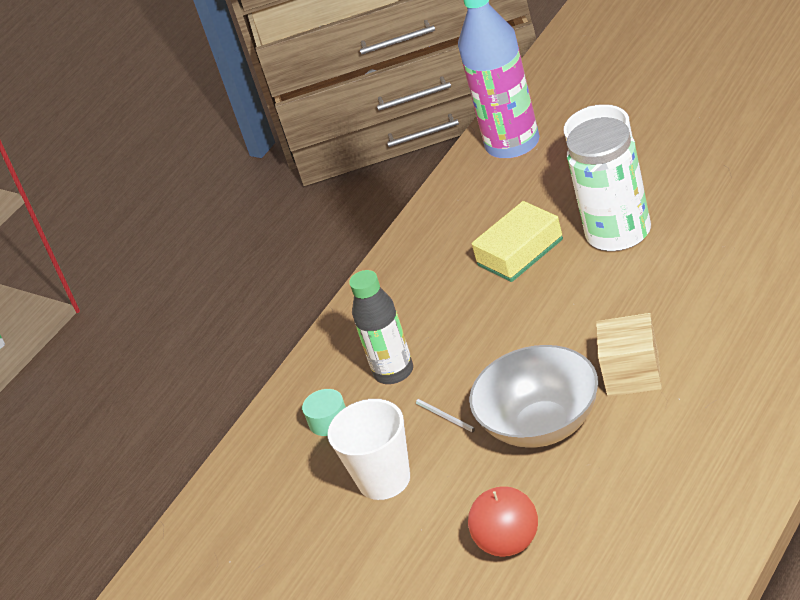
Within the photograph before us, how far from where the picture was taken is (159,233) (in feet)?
12.521

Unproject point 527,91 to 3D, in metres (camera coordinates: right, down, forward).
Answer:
(0.153, -0.251, 2.300)

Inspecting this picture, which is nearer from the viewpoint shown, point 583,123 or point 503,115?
point 583,123

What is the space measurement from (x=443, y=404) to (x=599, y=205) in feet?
0.939

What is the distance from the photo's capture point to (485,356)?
207.5 centimetres

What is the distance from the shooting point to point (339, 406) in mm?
2031

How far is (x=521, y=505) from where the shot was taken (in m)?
1.823

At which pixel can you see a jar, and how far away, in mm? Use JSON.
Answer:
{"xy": [608, 184], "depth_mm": 2085}

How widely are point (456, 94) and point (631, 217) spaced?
5.205 ft

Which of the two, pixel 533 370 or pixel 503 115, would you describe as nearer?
pixel 533 370

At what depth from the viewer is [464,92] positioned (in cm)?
367.3

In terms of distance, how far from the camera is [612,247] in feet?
7.035

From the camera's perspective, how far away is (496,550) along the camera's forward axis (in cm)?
182.5

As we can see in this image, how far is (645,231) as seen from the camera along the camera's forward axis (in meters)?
2.148

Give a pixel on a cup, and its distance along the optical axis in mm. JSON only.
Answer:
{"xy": [372, 447], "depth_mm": 1977}

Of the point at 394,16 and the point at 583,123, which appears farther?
the point at 394,16

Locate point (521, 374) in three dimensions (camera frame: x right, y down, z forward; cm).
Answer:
(12.7, 7.8, 200.6)

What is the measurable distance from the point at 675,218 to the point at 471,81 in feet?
0.988

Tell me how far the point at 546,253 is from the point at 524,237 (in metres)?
0.041
